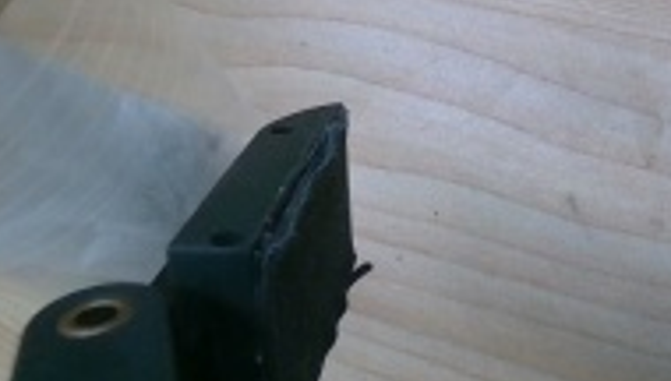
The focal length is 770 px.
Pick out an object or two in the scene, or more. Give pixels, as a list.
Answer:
- white tea bag [47, 185]

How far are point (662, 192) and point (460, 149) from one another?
0.135ft

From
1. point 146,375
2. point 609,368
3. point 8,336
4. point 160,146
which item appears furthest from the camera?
point 8,336

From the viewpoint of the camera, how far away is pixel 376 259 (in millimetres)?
154

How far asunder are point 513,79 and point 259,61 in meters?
0.062

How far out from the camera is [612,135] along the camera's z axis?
0.143m

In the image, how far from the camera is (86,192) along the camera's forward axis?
145 mm

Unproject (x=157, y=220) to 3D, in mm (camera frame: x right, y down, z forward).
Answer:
(-32, 5, 154)

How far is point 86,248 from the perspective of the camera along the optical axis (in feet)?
0.477

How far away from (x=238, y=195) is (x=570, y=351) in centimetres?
7.7

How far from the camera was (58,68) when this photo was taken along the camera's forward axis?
0.141m

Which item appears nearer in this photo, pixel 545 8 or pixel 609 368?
pixel 609 368

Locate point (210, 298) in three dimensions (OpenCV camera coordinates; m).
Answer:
(-0.010, 0.009, 0.072)

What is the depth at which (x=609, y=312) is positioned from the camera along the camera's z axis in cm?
13.1

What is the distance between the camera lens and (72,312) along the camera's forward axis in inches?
2.86

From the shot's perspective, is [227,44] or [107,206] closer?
[107,206]

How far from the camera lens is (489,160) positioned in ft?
0.498

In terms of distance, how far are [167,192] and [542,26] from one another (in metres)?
0.083
